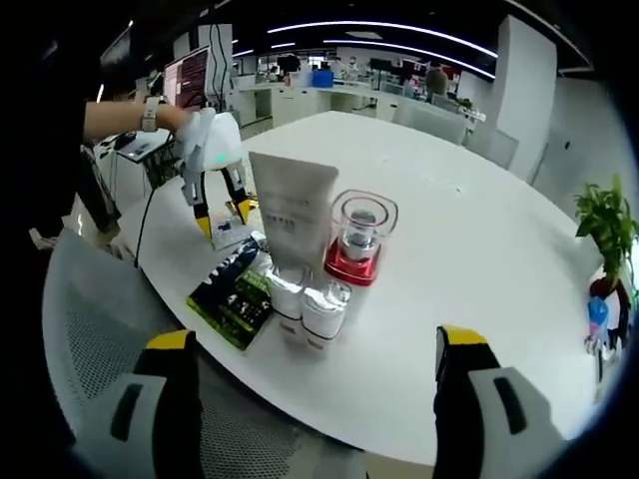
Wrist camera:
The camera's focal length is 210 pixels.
Operator: does the surface at (305, 266) sit closer to the lens than the surface at (427, 78) does
[A] No [B] Yes
Robot: [B]
Operator: Find the depth of the surface at (298, 171).
[A] 194 mm [B] 69 mm [C] 116 mm
Robot: [C]
Operator: Between the surface at (148, 273) and the surface at (322, 147), which is nearer the lens?
[A] the surface at (322, 147) [B] the surface at (148, 273)
Robot: [B]
Operator: the surface at (172, 203) or the surface at (361, 140) nearer to camera
[A] the surface at (172, 203) [B] the surface at (361, 140)
Robot: [A]
